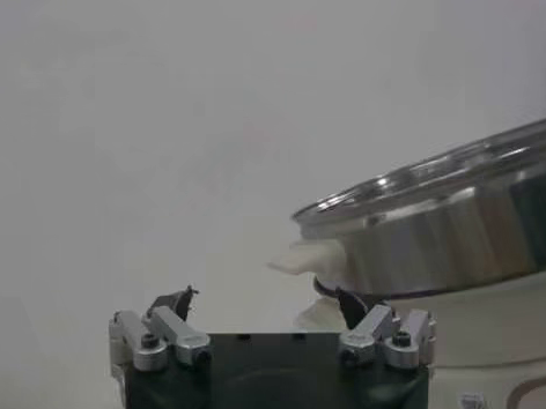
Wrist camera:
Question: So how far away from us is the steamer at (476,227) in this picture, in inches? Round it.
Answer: It's 9 in away.

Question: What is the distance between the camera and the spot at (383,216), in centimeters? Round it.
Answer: It's about 26 cm away.

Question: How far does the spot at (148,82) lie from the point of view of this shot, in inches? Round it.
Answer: Close to 25 in.

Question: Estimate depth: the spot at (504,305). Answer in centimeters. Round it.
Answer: 24 cm from the camera.

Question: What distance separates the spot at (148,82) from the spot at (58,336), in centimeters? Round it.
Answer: It's about 46 cm.

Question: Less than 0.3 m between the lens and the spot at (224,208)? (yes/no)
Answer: No

